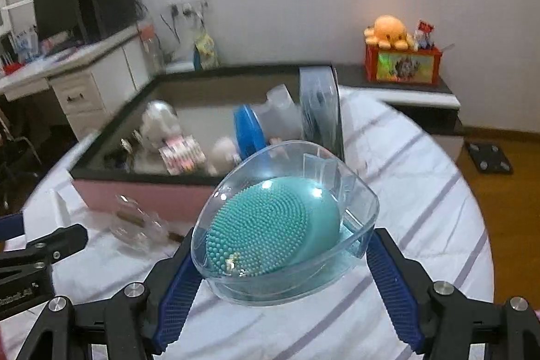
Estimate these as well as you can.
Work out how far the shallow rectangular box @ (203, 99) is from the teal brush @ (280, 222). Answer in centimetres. About 36.2 centimetres.
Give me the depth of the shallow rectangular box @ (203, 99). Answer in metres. Approximately 0.417 metres.
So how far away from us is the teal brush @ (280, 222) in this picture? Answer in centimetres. It's about 9.7 centimetres away.
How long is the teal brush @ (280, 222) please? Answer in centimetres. Estimated 4.9 centimetres.
